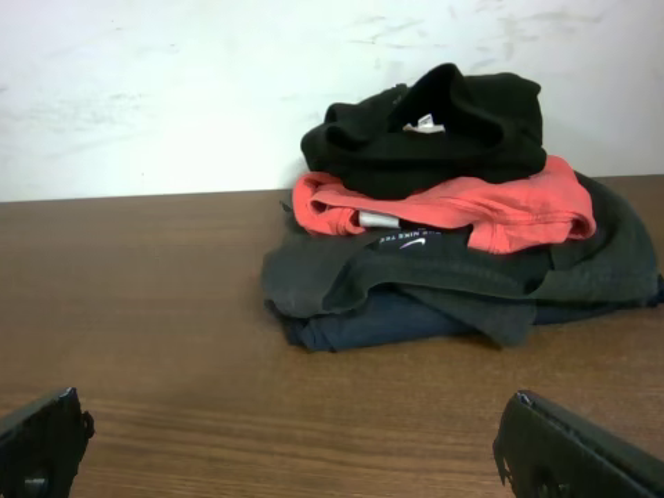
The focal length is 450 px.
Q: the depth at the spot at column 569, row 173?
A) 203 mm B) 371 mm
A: B
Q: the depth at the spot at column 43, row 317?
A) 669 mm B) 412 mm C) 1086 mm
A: B
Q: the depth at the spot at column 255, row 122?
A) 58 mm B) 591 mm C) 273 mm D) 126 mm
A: B
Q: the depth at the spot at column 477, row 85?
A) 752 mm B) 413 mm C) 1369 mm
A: B
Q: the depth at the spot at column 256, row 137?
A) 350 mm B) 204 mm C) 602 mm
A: C
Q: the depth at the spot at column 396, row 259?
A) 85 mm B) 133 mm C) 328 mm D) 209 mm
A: C
